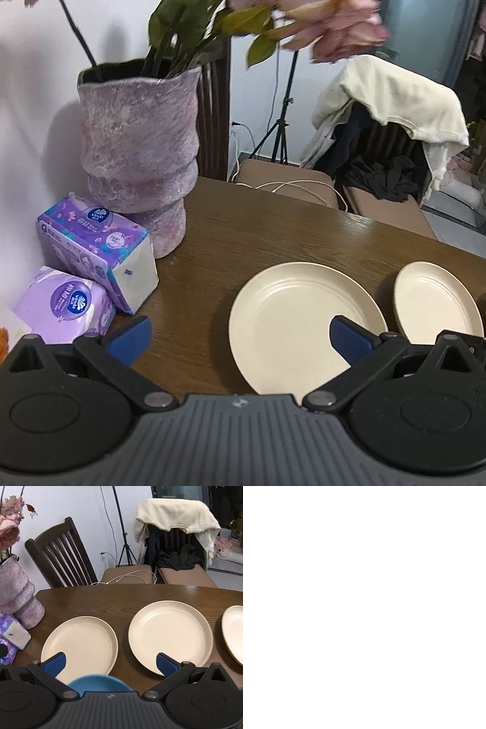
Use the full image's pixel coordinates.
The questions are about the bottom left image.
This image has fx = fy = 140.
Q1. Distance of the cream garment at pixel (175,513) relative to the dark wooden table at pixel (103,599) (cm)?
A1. 87.9 cm

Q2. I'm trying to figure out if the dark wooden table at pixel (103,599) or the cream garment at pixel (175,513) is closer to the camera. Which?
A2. the dark wooden table

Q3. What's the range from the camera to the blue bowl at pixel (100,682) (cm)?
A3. 21.1 cm

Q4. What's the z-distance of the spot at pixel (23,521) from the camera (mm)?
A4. 427 mm

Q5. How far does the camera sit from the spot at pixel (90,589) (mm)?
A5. 496 mm

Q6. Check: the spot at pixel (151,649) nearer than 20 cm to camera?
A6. no

